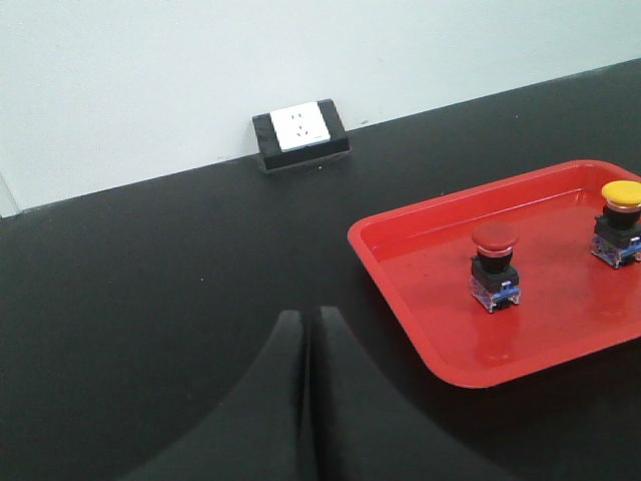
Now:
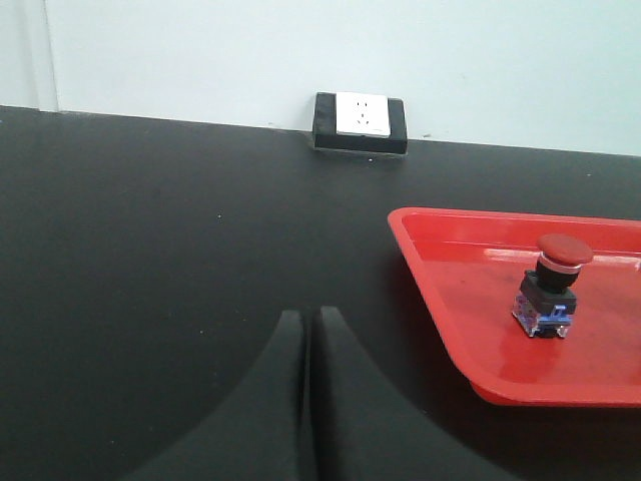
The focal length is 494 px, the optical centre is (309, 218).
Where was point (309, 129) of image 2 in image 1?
[257, 152]
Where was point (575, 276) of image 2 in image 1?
[510, 255]
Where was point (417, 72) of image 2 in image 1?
[337, 70]
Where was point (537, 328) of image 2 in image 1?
[493, 303]
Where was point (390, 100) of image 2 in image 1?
[320, 104]
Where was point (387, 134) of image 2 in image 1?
[327, 138]
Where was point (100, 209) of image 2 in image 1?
[95, 309]
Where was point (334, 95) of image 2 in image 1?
[268, 115]
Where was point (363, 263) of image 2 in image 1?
[337, 284]
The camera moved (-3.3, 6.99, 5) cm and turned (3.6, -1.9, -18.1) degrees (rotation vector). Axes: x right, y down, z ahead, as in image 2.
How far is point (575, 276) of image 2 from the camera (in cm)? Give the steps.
Match in image 1: (510, 255)
Lens distortion: small
Corrected for the turn = (510, 255) rotated by (-3.6, 1.9, 18.1) degrees = (504, 352)
Shift in y = 352 - 276 = 76 px
Pixels from centre = 352 - 218 = 134 px
Depth = (focal length * move down - pixels from centre * move ahead) / shift = (494 * 6.99 - 134 * 5) / 76 = (3453.06 - 670) / 76 = 2783.06 / 76 = 36.6 cm
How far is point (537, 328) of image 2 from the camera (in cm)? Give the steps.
Match in image 1: (493, 303)
Lens distortion: small
Corrected for the turn = (493, 303) rotated by (-3.6, 1.9, 18.1) degrees = (473, 394)
Shift in y = 394 - 328 = 66 px
Pixels from centre = 394 - 218 = 176 px
Depth = (focal length * move down - pixels from centre * move ahead) / shift = (494 * 6.99 - 176 * 5) / 66 = (3453.06 - 880) / 66 = 2573.06 / 66 = 39.0 cm
